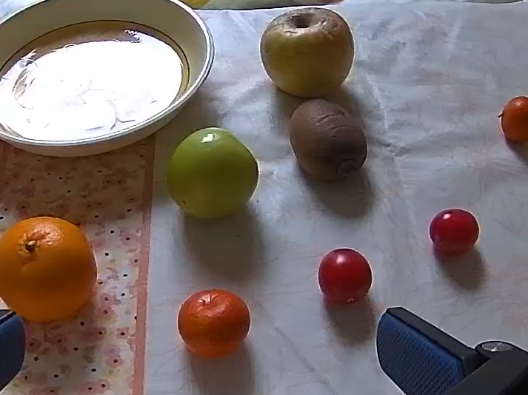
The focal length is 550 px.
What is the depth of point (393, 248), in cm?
34.4
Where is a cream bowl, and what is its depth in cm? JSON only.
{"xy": [123, 30], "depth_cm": 48.3}
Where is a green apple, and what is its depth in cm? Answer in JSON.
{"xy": [213, 167], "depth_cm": 33.4}
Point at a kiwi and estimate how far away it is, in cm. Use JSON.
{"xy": [329, 140], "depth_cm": 36.2}
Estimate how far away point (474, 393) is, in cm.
7.7
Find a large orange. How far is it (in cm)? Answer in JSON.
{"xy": [41, 268], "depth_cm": 28.9}
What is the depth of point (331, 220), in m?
0.360
